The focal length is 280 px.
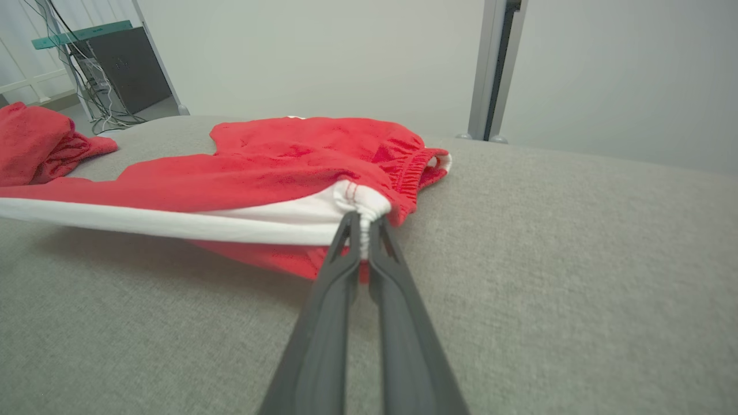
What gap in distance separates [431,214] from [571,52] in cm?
46.7

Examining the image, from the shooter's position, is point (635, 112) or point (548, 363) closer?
point (548, 363)

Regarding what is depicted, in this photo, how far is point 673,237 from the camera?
180 millimetres

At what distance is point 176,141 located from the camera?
1.288 feet

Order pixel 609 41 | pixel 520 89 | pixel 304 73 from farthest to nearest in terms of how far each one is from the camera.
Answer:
pixel 304 73, pixel 520 89, pixel 609 41

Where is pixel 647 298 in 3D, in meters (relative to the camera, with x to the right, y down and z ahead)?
(0.152, 0.051, 0.146)

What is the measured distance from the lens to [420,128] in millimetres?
645

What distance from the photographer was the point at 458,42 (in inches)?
20.58

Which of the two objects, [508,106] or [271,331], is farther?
[508,106]

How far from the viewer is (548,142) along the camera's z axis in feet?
1.821

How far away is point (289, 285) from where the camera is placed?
171mm

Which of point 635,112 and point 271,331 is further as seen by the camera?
point 635,112

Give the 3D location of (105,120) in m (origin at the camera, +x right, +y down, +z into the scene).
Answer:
(-1.526, -0.489, 1.577)

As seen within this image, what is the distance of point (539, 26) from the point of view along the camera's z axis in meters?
0.461

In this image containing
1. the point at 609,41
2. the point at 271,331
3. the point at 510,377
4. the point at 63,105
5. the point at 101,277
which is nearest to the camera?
the point at 510,377

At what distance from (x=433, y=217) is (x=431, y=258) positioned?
40mm

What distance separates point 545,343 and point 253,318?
0.152 metres

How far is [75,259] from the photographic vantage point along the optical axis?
20.9cm

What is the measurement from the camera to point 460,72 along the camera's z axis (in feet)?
1.799

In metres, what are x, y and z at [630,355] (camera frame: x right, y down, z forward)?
(0.123, 0.071, 0.125)

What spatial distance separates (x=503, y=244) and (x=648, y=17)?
49.7 centimetres

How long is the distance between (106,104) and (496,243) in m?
2.150

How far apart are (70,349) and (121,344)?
3.5cm
